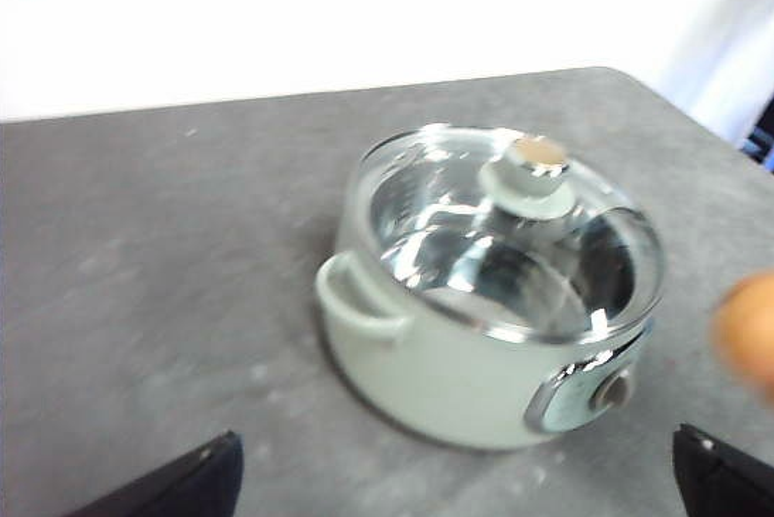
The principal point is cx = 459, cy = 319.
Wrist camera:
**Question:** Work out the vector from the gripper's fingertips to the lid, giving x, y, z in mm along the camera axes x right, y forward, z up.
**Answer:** (59, 432, 77)

